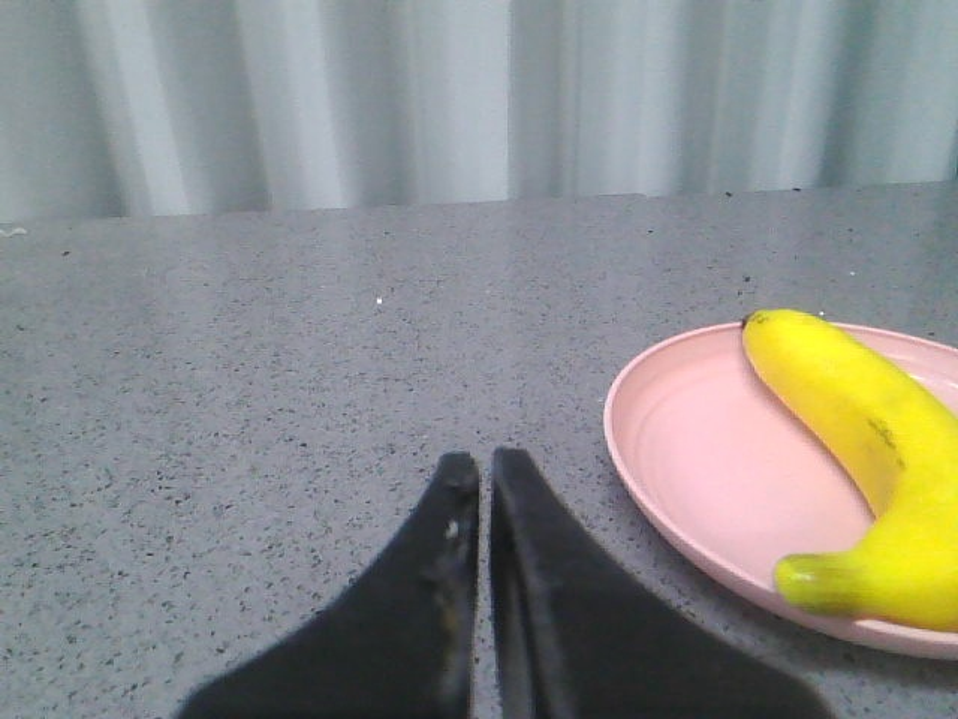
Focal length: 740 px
(1) The banana sideways from the fingers: how far?
Solution: Around 15.6 cm to the right.
(2) The plate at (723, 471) sideways from the fingers: how far?
Solution: Around 10.9 cm to the right.
(3) How far is the banana in front of your fingers, counting only the gripper's forward direction?
Solution: That'd be 15.2 cm.
(4) find the forward offset of the plate from the fingertips along the approach axis
Solution: About 18.2 cm.
